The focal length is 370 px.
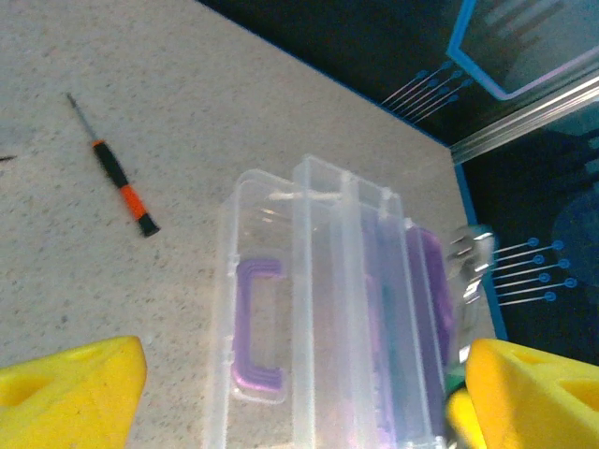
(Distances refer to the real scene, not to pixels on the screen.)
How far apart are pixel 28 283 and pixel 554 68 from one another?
84.1 centimetres

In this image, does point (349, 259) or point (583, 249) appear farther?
point (583, 249)

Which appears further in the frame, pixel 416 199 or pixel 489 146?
pixel 489 146

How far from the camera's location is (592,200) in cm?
66.5

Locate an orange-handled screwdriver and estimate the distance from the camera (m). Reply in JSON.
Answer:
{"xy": [124, 191], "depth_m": 0.317}

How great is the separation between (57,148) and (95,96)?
67mm

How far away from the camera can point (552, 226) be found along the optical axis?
707mm

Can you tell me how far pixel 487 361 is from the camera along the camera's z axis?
8.4cm

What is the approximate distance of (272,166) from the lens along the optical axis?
0.456m

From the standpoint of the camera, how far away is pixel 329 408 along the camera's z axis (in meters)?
0.390

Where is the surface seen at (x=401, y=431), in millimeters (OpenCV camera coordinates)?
(87, 177, 308)

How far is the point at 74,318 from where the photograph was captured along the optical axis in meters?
0.270

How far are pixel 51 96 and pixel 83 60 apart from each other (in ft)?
0.180

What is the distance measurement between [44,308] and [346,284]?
22.9 cm

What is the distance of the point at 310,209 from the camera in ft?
0.918

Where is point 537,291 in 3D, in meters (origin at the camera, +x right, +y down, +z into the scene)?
(0.466, 0.132, 0.705)

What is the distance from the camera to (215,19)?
47.8 cm
